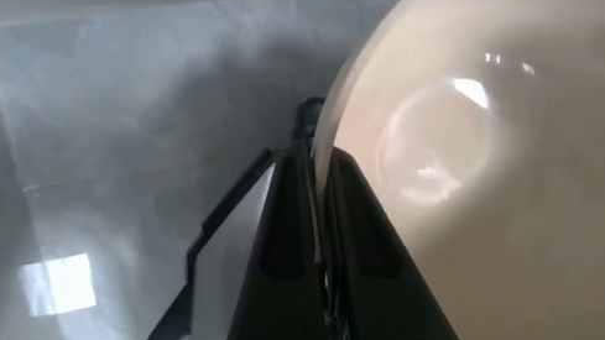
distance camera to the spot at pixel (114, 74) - 56.0 cm
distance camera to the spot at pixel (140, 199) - 61.6 cm
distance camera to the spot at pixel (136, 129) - 58.6 cm
